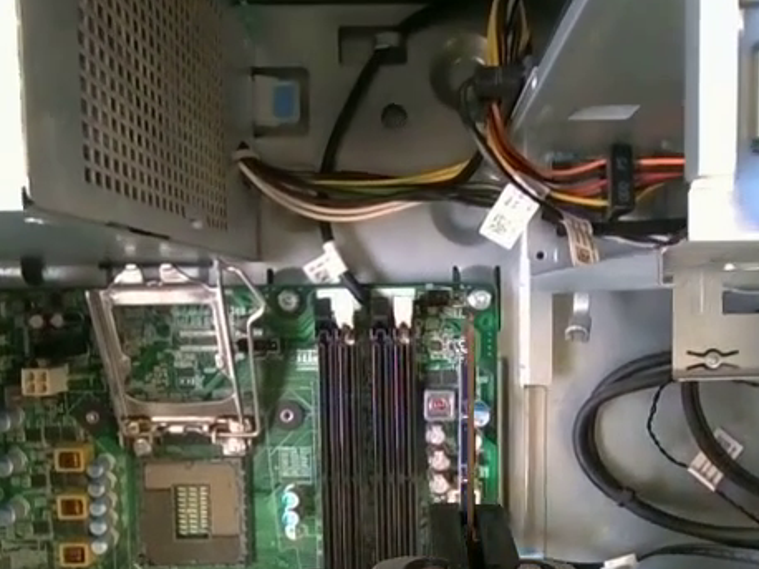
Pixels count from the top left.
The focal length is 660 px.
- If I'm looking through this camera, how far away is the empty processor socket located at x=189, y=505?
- Approx. 0.252 m
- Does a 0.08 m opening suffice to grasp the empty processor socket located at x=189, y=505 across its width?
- Yes
